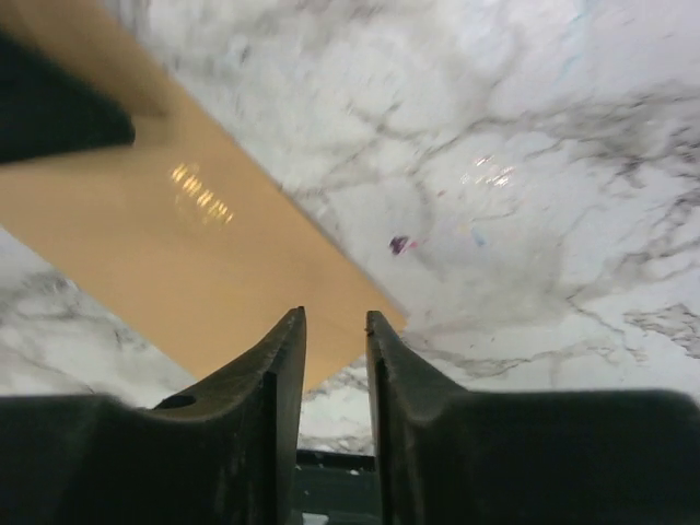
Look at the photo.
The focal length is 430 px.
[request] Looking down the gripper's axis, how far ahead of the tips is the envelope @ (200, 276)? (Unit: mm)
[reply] 49 mm
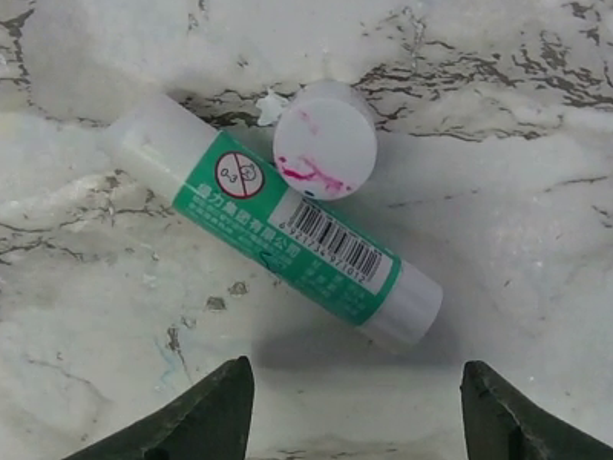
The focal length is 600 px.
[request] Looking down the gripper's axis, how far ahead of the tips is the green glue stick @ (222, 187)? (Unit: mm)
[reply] 11 mm
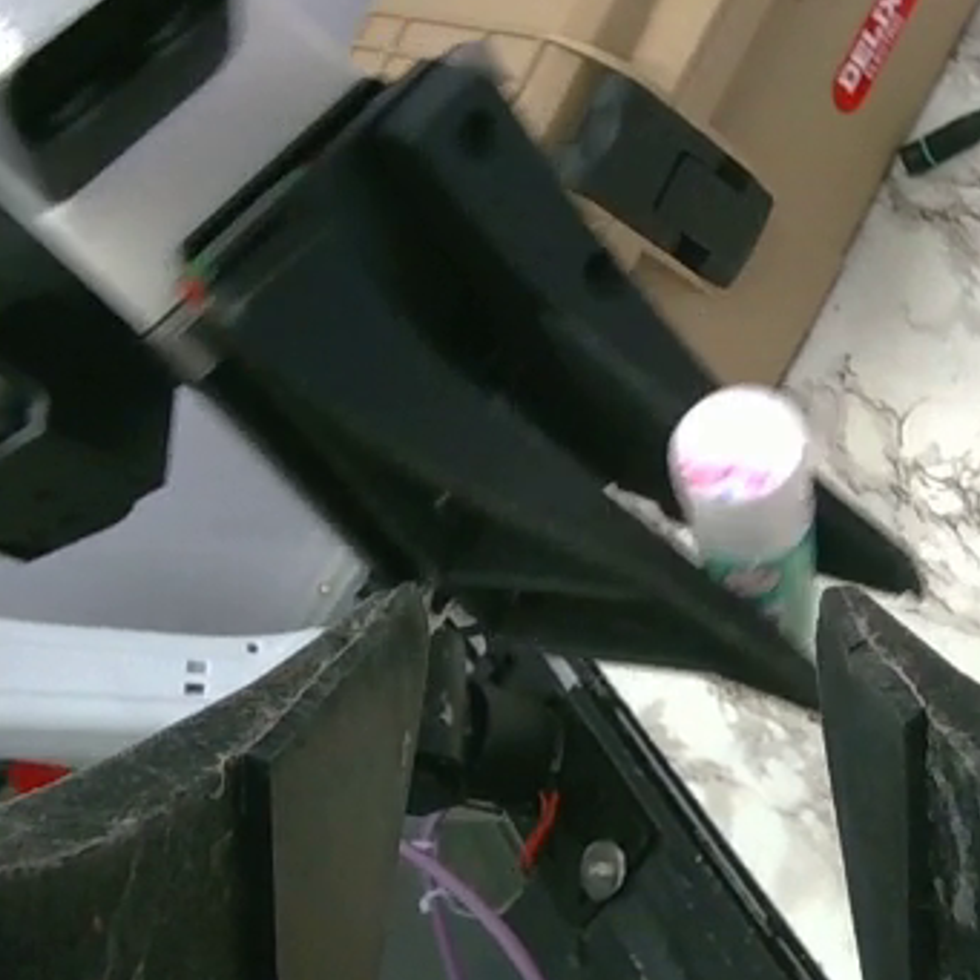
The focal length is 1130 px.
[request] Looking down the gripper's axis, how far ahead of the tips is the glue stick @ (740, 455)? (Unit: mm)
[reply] 27 mm
